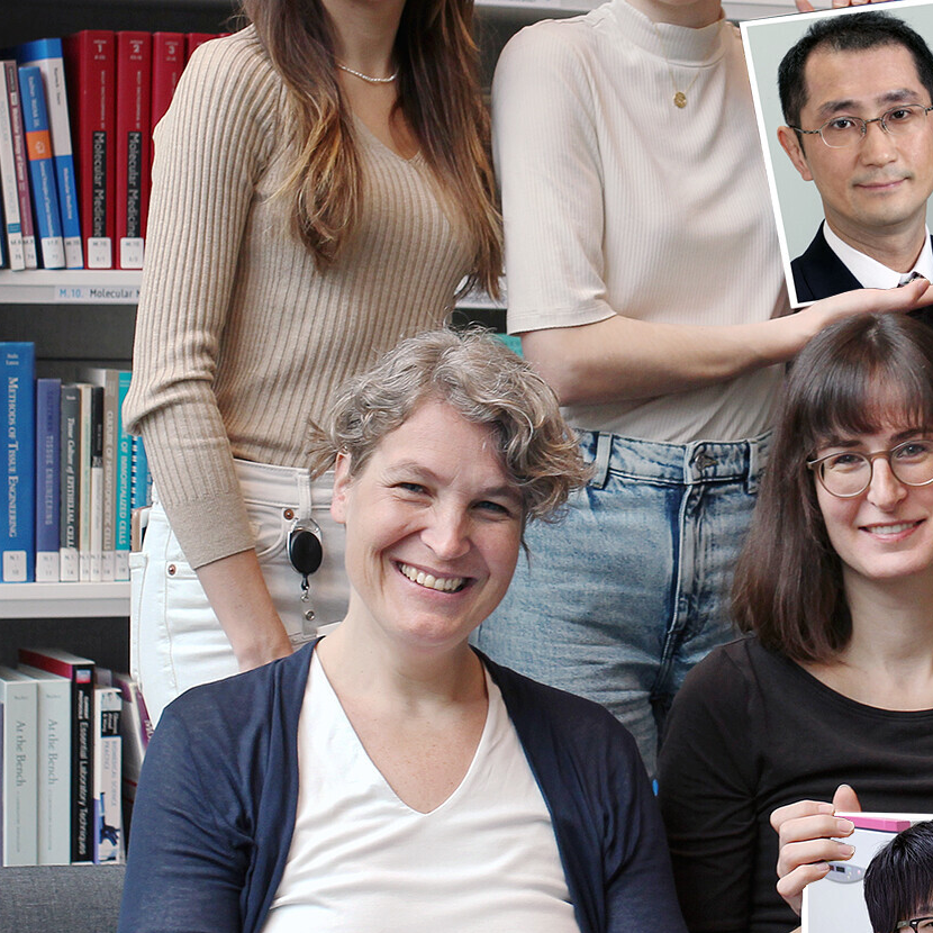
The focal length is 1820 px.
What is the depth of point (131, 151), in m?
2.492
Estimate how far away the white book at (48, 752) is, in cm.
249.6
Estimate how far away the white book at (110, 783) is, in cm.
251.2
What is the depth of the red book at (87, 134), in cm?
247.7
